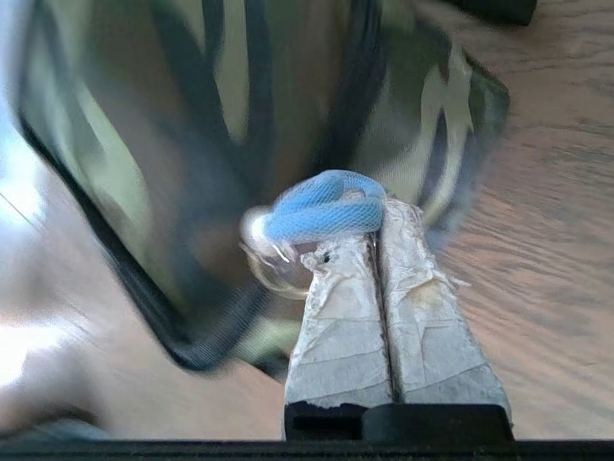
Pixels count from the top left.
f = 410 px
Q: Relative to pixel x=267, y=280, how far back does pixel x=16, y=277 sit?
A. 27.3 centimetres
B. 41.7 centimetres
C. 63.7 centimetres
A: C
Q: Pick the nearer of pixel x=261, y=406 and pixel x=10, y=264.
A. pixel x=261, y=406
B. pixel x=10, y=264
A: A
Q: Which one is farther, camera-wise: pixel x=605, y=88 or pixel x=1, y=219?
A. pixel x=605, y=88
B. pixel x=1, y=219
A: B
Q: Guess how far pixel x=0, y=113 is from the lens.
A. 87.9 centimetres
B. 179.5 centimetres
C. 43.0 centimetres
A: A
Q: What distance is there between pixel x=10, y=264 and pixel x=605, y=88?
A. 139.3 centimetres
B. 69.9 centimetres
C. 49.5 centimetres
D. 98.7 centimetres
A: D
